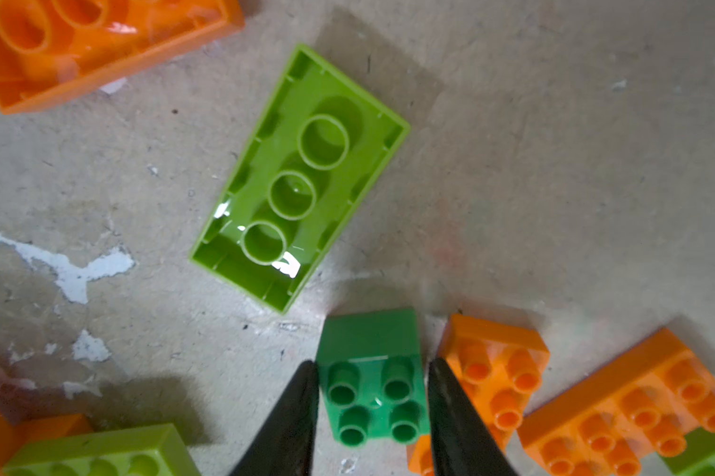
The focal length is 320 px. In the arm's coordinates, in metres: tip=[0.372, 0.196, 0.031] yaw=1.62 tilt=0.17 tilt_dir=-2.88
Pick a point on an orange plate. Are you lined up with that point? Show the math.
Orange plate: pixel (68, 0)
Where the gripper would land: (372, 378)
Error right in the picture: about -0.070 m
Error up in the picture: about 0.094 m
Picture right, in the arm's axes = (cos(yaw), sin(yaw)) = (cos(1.62), sin(1.62)) = (-0.049, 0.999)
Picture up, in the arm's axes = (-sin(yaw), cos(yaw)) = (-0.999, -0.049)
Move = error right * picture right + error up * picture up = -0.070 * (-0.049, 0.999) + 0.094 * (-0.999, -0.049) = (-0.090, -0.075) m
Target = tip + move = (0.372, 0.196) + (-0.090, -0.075) = (0.282, 0.121) m
Length of the move = sqrt((-0.090)^2 + (-0.075)^2) = 0.117 m
Lined up (within 0.02 m)? 0.117 >= 0.02, so no
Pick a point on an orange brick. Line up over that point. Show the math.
Orange brick: pixel (625, 415)
Where the gripper would land: (372, 378)
Error right in the picture: about 0.085 m
Error up in the picture: about -0.019 m
Picture right, in the arm's axes = (cos(yaw), sin(yaw)) = (cos(1.62), sin(1.62)) = (-0.049, 0.999)
Picture up, in the arm's axes = (-sin(yaw), cos(yaw)) = (-0.999, -0.049)
Move = error right * picture right + error up * picture up = 0.085 * (-0.049, 0.999) + (-0.019) * (-0.999, -0.049) = (0.015, 0.086) m
Target = tip + move = (0.372, 0.196) + (0.015, 0.086) = (0.387, 0.282) m
Length of the move = sqrt(0.015^2 + 0.086^2) = 0.087 m
Lined up already (within 0.02 m)? 0.087 >= 0.02, so no
